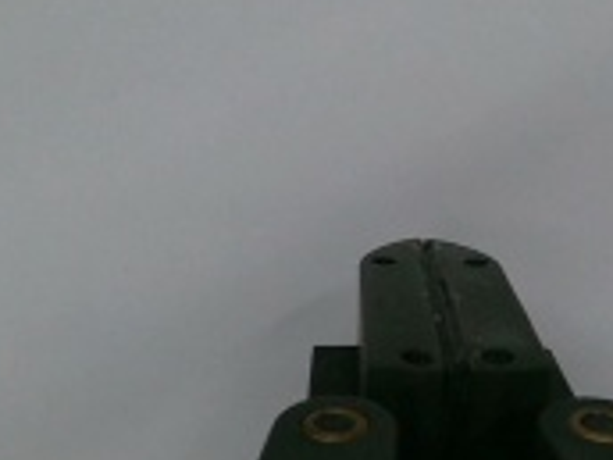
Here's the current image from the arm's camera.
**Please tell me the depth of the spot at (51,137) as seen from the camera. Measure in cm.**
14.9 centimetres.

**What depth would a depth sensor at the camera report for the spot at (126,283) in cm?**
13.2 centimetres.

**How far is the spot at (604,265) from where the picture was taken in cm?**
11.3 centimetres.

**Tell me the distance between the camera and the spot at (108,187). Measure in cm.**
14.1 centimetres.

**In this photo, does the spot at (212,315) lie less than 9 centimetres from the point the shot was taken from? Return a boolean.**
False

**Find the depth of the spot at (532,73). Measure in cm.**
13.0 centimetres.

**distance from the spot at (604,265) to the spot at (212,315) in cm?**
6.2 centimetres.

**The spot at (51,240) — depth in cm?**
13.9 centimetres.

